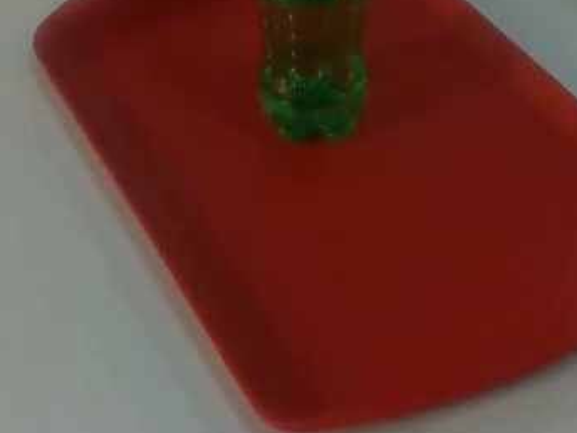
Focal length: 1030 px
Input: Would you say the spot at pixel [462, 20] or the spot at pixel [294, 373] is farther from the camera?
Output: spot at pixel [462, 20]
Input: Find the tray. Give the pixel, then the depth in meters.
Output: [450, 267], 0.521 metres
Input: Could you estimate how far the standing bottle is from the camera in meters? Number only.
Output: 0.531
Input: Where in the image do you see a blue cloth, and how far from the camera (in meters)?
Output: Blue cloth not visible.
